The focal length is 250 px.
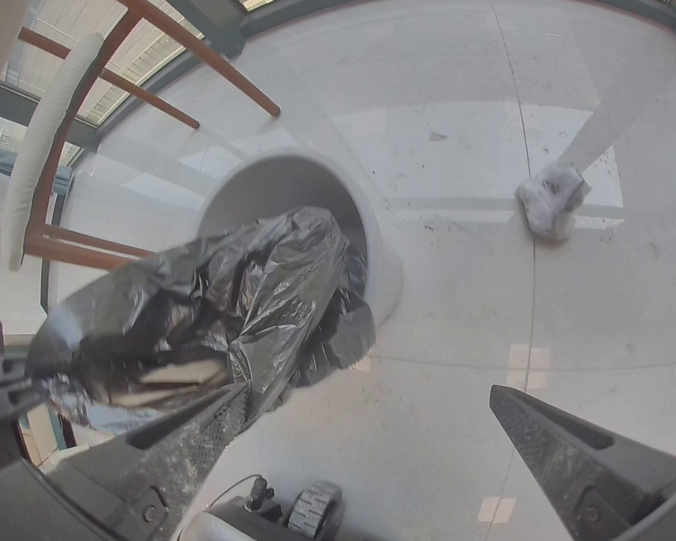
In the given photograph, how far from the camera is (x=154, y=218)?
2.336ft

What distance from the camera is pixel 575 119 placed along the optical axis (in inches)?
10.83

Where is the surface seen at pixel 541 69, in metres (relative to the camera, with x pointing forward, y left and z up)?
(0.297, -0.373, 0.388)

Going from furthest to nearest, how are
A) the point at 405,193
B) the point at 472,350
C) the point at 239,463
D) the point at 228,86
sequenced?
the point at 228,86, the point at 239,463, the point at 405,193, the point at 472,350

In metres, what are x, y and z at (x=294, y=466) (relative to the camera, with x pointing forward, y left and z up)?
(0.449, 0.103, -0.408)

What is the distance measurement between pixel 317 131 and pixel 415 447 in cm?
63.1

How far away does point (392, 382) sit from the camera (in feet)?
1.278

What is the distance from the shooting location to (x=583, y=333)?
10.45 inches

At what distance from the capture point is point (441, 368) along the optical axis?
36.0 cm

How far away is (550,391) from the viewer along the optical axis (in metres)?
0.279

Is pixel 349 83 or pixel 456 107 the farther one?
pixel 349 83

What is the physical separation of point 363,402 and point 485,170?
1.466 feet

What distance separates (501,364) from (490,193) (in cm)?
27.4

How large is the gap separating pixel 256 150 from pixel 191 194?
24.2cm

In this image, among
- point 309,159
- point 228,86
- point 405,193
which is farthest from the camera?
point 228,86

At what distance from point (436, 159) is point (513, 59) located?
283 millimetres

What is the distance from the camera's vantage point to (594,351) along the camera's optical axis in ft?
0.831

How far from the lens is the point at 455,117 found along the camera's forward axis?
37.2 cm

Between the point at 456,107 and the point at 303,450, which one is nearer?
the point at 456,107

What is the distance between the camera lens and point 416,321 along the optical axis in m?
0.387

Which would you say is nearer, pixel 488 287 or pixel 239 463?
pixel 488 287

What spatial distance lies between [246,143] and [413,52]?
44.2 cm

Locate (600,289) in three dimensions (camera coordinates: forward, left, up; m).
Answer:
(0.258, -0.397, -0.032)
